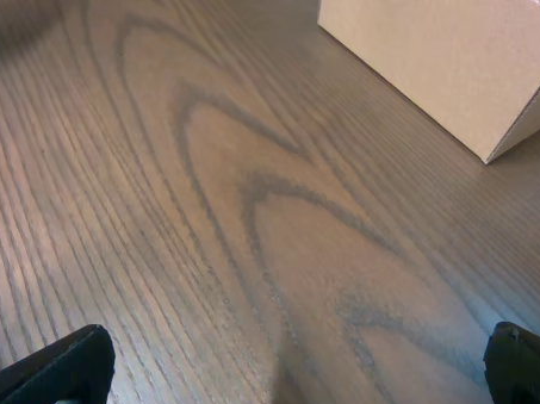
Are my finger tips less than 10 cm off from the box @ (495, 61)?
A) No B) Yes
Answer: A
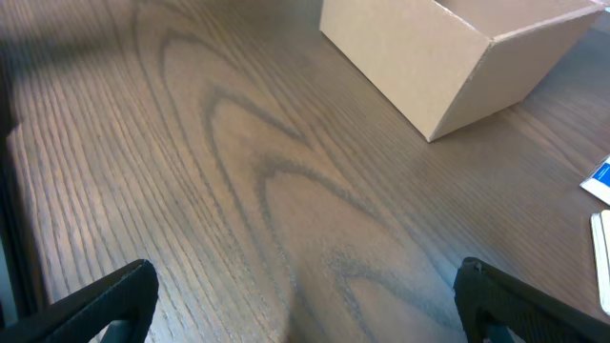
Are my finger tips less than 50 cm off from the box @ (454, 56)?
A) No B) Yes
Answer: B
